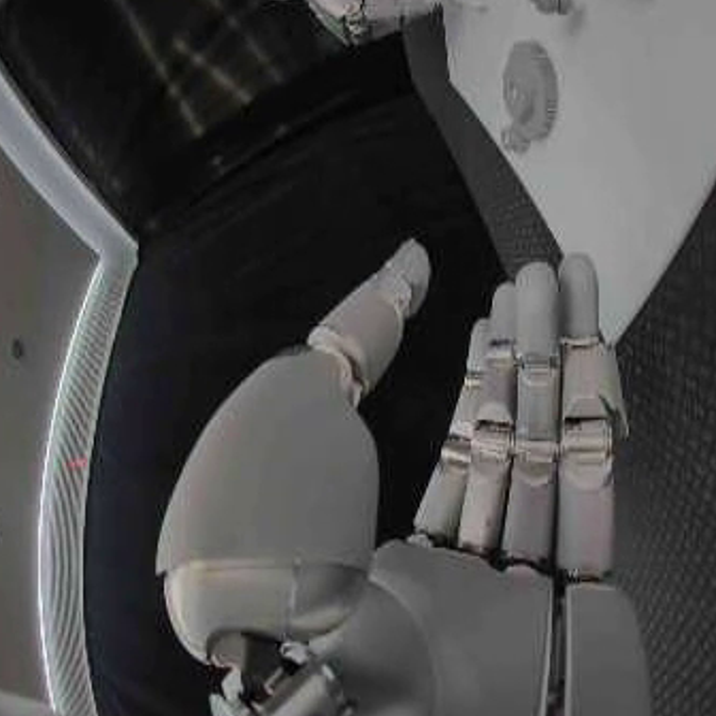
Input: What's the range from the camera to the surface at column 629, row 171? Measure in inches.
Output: 3.9 inches
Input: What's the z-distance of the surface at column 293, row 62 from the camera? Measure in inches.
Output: 40.5 inches
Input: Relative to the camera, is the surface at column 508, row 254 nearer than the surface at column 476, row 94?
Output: no
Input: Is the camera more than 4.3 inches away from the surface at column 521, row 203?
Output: yes
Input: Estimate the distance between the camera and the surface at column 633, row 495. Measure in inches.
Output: 5.5 inches
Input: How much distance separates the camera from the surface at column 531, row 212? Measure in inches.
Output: 9.3 inches
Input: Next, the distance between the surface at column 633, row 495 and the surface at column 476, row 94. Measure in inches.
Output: 14.1 inches
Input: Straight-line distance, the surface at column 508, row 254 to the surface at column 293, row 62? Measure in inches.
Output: 49.6 inches
